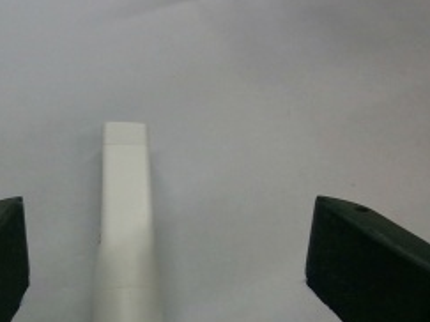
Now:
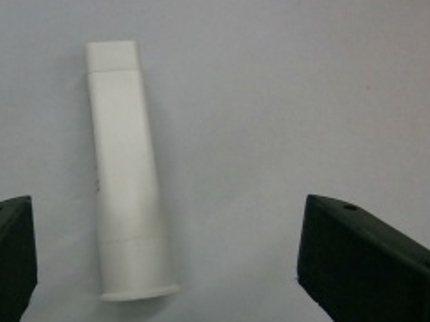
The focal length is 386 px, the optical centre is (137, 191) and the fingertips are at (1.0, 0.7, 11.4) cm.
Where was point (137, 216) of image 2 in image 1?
[132, 266]
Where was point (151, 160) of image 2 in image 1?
[150, 216]
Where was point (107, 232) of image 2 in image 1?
[102, 280]
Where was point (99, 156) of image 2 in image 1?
[104, 211]
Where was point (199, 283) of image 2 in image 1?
out of view
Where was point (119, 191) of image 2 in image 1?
[118, 242]
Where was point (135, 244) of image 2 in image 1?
[128, 292]
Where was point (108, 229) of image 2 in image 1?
[104, 277]
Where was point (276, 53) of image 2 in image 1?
[270, 149]
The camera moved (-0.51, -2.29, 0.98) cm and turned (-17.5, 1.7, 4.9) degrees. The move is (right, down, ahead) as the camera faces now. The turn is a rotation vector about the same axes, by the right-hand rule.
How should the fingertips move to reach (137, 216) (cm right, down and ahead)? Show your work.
Same point in image 1: (132, 266)
Lens distortion: small
Without the rotation = (132, 266) rotated by (17.5, -1.7, -4.9) degrees = (122, 148)
Shift in y = 148 - 216 = -68 px
Pixels from centre = 148 - 191 = -43 px
Depth = (focal length · move down - pixels from centre · move ahead) / shift = (386 · (-2.29) - (-43) · 0.98) / (-68) = (-883.94 - (-42.14)) / (-68) = -841.8 / (-68) = 12.4 cm
Right of the camera = (x - centre x) · depth / focal length = (137 - 137) · 12.4 / 386 = 0.0 cm
Down from the camera = (y - centre y) · depth / focal length = (216 - 191) · 12.4 / 386 = 0.8 cm
Offset = (right, down, depth) - fingertips = (0.0, 0.8, 12.4) - (1.0, 0.7, 11.4) = (-1.0, 0.1, 1.0) cm
Would closing now pinch that exact spot? maybe
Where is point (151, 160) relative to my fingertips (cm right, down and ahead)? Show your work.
Same point in image 1: (150, 216)
Lens distortion: small
Without the rotation = (150, 216) rotated by (17.5, -1.7, -4.9) degrees = (136, 96)
Shift in y = 96 - 160 = -64 px
Pixels from centre = 96 - 191 = -95 px
Depth = (focal length · move down - pixels from centre · move ahead) / shift = (386 · (-2.29) - (-95) · 0.98) / (-64) = (-883.94 - (-93.1)) / (-64) = -790.84 / (-64) = 12.4 cm
Right of the camera = (x - centre x) · depth / focal length = (151 - 137) · 12.4 / 386 = 0.4 cm
Down from the camera = (y - centre y) · depth / focal length = (160 - 191) · 12.4 / 386 = -1.0 cm
Offset = (right, down, depth) - fingertips = (0.4, -1.0, 12.4) - (1.0, 0.7, 11.4) = (-0.6, -1.7, 1.0) cm
Would closing now pinch that exact spot? no
